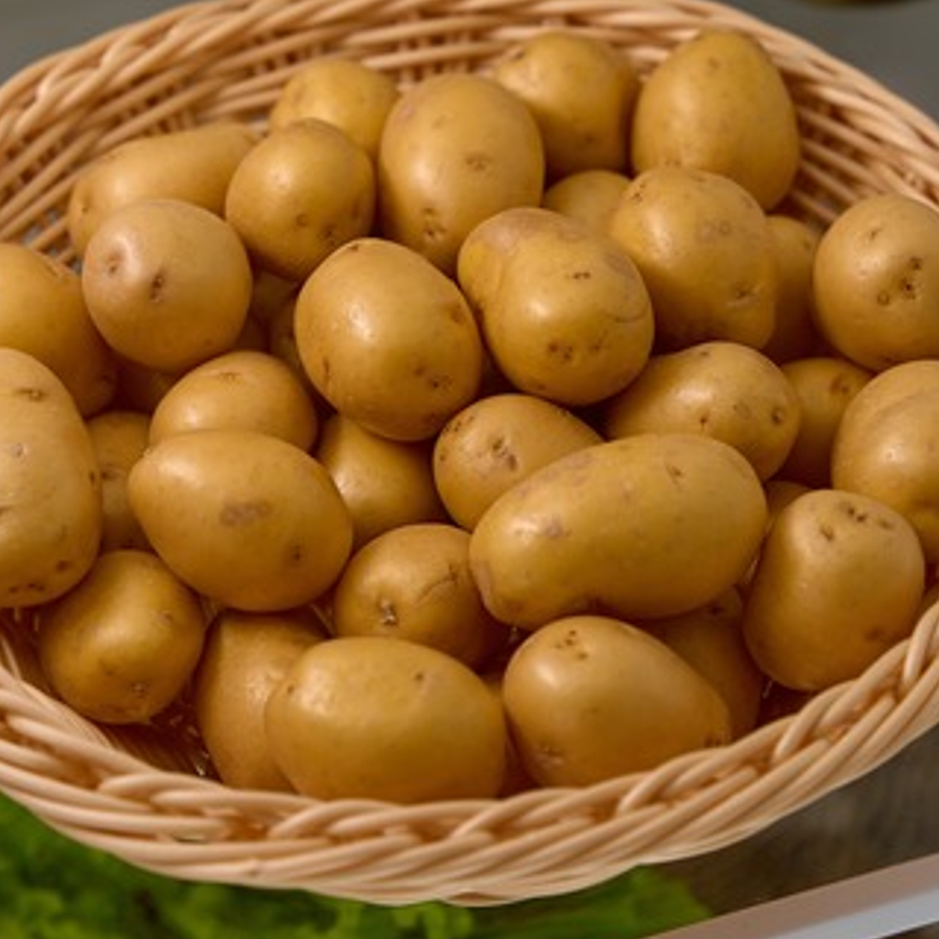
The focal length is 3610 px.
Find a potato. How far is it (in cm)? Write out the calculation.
Location: (620, 532)
Endpoints: (473, 570), (764, 494)
Apparent size = √((764 − 473)² + (570 − 494)²) = 301 px
Real size ≈ 6.2 cm
Depth = focal length × real size / apparent size = 3610 × 6.2 / 301 = 74.4 cm
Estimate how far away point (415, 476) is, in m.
0.79
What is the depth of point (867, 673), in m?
0.75
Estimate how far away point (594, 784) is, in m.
0.73
